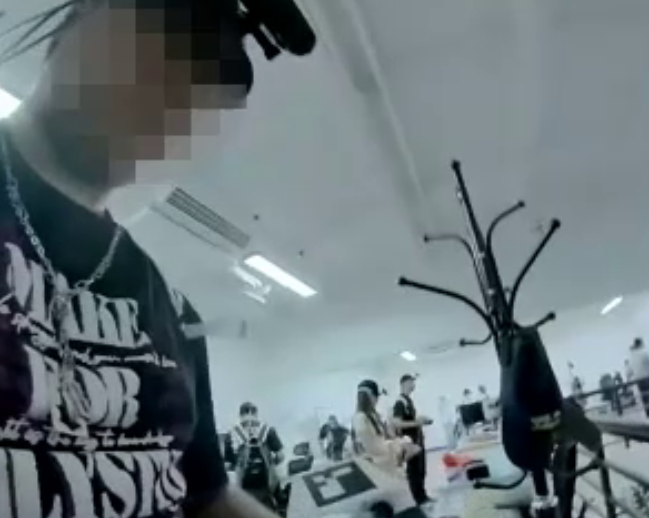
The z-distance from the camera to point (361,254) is 452.1 cm.
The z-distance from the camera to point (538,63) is 228.7 cm.
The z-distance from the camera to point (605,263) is 348.4 cm.
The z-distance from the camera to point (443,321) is 442.1 cm.
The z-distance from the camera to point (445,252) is 437.3 cm.
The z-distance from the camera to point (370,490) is 20.3 cm.
